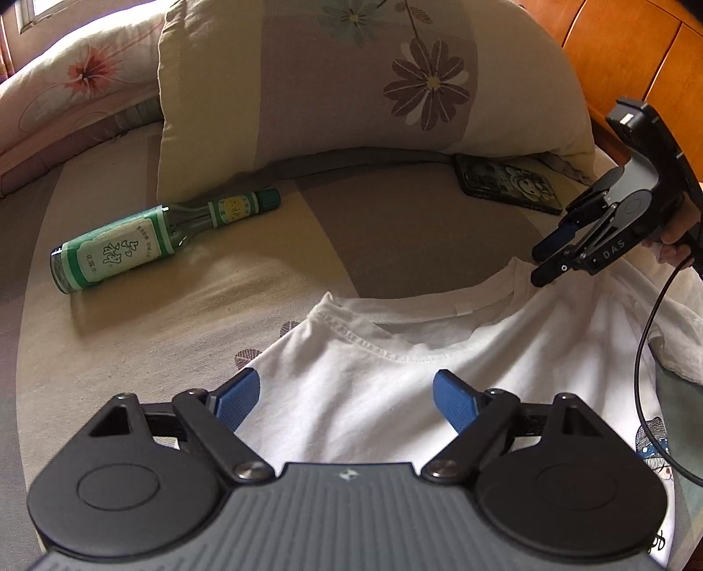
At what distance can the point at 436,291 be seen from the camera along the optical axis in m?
0.277

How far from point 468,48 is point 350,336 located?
345 millimetres

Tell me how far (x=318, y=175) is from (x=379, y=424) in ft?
0.885

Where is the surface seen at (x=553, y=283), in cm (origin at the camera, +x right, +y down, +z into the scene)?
(21.4, -1.3, 29.4)

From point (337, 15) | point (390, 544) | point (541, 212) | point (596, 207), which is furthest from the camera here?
point (541, 212)

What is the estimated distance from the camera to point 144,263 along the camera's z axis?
273 millimetres

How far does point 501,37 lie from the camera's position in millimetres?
285

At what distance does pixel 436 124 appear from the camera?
0.323 meters

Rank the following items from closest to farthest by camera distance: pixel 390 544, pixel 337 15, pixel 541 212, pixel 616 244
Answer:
pixel 390 544, pixel 616 244, pixel 337 15, pixel 541 212

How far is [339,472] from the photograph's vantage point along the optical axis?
2.37 inches

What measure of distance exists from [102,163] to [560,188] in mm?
701

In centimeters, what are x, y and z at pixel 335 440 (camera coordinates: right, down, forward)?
(-0.9, 9.7, 20.6)

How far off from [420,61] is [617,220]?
24.7cm

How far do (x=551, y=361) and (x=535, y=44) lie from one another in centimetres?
42.8

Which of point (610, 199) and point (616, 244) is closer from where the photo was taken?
point (616, 244)

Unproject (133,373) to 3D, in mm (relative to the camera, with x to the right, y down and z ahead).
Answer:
(-170, 61, 214)

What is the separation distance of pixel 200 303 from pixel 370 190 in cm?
21.1

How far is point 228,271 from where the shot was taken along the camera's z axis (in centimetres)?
27.4

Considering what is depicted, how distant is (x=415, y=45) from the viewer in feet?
0.860

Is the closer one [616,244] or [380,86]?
[616,244]

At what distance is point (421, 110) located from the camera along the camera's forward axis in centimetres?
30.7

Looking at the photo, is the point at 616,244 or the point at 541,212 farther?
the point at 541,212

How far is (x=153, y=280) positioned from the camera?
0.866ft
